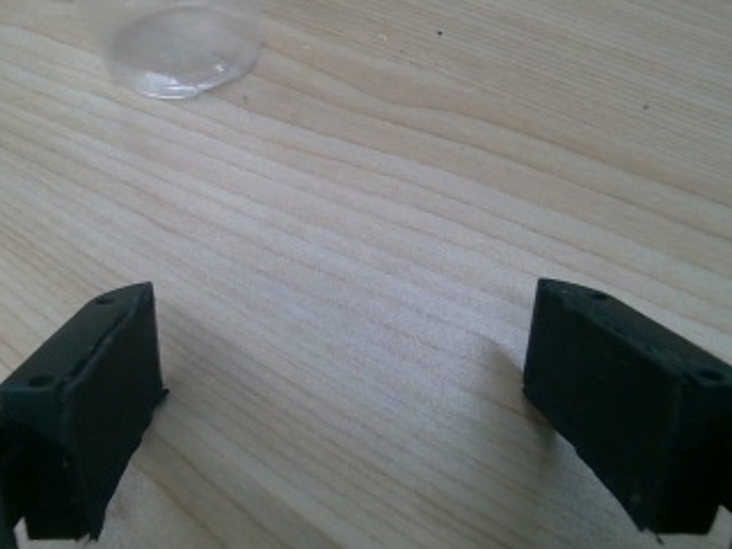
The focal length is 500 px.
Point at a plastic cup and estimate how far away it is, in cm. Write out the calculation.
Position in the image: (179, 46)
Edge pixels: (101, 49), (259, 49)
Apparent size = 259 - 101 = 158 px
Physical size ≈ 4.9 cm
Distance from the camera = focal length · physical size / apparent size = 500 · 4.9 / 158 = 15.5 cm
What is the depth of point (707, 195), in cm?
12.6
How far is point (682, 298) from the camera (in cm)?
11.2
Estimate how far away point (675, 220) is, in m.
0.122
